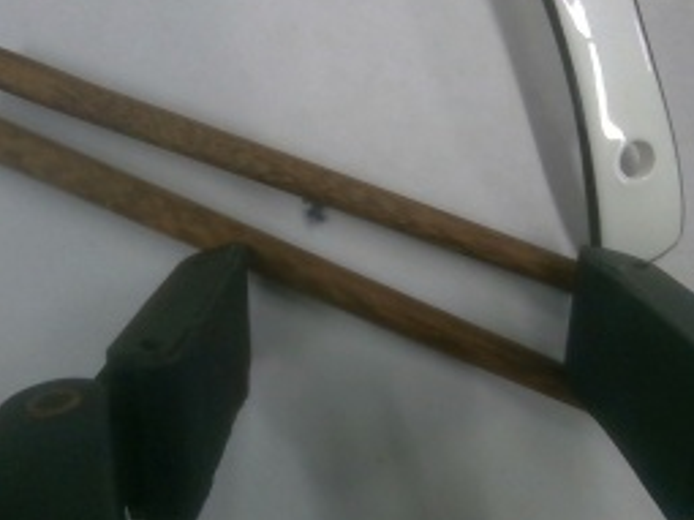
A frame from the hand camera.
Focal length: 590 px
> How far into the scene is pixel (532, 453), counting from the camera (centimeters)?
Looking through the camera, pixel (532, 453) is about 11.3 centimeters away.
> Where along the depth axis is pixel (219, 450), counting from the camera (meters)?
The distance from the camera to pixel (219, 450) is 0.077 meters.
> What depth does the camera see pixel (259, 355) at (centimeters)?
The range from the camera to pixel (259, 355) is 11.1 centimeters.
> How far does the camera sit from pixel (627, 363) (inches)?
Relative to the camera, pixel (627, 363) sits at a depth of 3.0 inches.
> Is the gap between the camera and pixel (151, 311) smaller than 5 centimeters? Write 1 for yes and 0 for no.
0
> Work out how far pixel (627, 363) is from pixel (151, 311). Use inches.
The real-world distance between pixel (627, 363) and pixel (151, 311) is approximately 2.4 inches.
